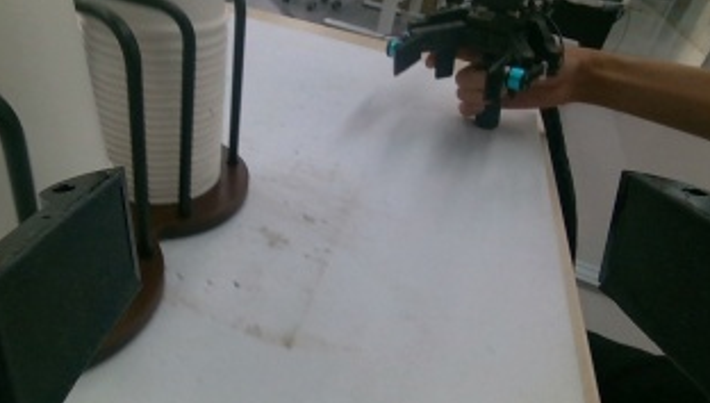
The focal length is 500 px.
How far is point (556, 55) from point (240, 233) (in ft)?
0.896

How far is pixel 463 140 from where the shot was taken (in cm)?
46.6

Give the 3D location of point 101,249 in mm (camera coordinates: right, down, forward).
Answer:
(-42, 8, 79)

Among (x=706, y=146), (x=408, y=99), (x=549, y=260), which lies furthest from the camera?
(x=706, y=146)

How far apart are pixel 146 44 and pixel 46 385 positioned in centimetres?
20.0

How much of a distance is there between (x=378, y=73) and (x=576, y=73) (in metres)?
0.206

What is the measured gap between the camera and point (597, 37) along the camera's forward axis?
8.781ft

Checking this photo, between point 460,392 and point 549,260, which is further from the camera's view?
point 549,260

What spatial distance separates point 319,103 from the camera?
46.9 centimetres

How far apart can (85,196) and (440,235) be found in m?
0.278

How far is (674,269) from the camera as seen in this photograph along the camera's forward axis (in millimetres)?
83

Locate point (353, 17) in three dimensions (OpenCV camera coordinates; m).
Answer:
(-0.010, -1.178, 3.116)

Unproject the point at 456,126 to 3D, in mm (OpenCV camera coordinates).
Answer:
(98, -74, 489)

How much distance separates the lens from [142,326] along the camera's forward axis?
0.223m

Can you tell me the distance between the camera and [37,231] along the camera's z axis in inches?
2.54

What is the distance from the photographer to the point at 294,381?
220mm

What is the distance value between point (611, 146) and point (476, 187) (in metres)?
2.027

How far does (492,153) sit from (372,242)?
0.635ft

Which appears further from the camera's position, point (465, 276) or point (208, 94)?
point (465, 276)

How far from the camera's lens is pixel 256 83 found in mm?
481

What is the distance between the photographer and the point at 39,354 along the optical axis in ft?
0.203

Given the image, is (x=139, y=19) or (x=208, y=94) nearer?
(x=139, y=19)

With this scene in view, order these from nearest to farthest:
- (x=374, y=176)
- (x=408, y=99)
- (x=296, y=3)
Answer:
(x=374, y=176), (x=408, y=99), (x=296, y=3)
